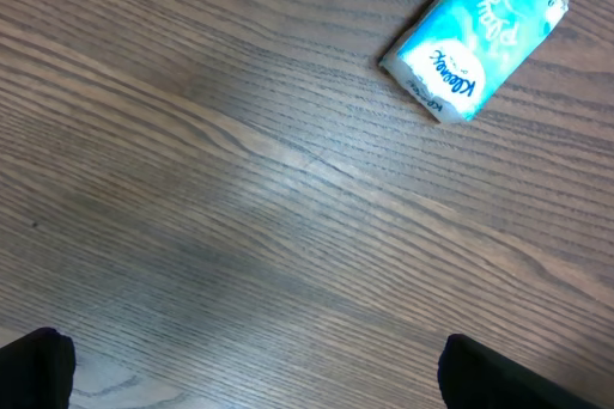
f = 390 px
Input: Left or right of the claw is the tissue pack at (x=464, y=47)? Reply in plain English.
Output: From the hand's current position, the tissue pack at (x=464, y=47) is to the right.
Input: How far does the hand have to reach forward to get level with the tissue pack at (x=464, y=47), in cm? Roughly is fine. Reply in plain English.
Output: Moving straight along its axis, the tool tip reaches the level of the tissue pack at (x=464, y=47) after 13 centimeters.
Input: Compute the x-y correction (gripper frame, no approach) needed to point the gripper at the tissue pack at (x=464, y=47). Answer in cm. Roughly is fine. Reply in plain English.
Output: Aligning the claw with the tissue pack at (x=464, y=47) in the gripper frame takes 10 centimeters right and 6 centimeters up.
